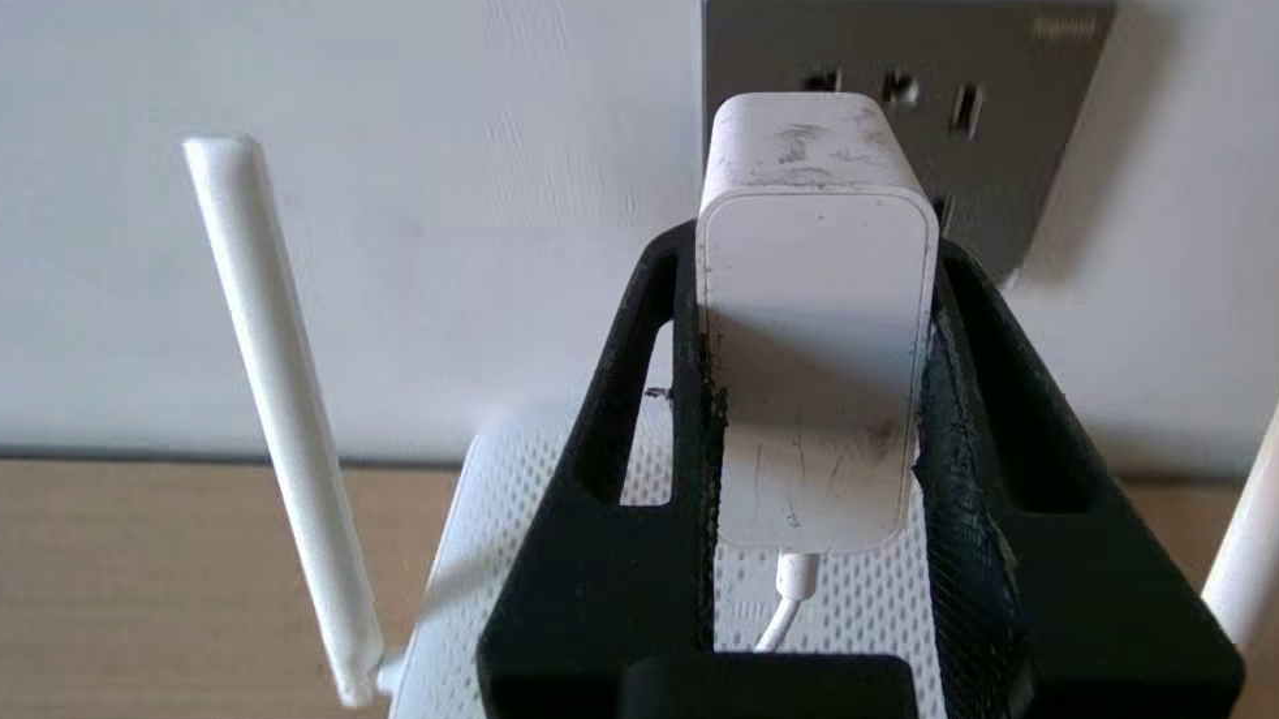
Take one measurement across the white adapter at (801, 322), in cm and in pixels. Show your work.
Physical size ≈ 2.9 cm
Edges: (702, 322), (927, 322)
Size in the image = 927 - 702 = 225 px
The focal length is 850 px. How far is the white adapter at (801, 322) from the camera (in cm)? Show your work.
Distance from the camera = focal length * physical size / size in the image = 850 * 2.9 / 225 = 11.0 cm
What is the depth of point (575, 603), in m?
0.074
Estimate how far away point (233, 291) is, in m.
0.183
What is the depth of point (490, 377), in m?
0.286
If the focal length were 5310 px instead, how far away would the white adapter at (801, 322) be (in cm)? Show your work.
Distance from the camera = focal length * physical size / size in the image = 5310 * 2.9 / 225 = 68.4 cm
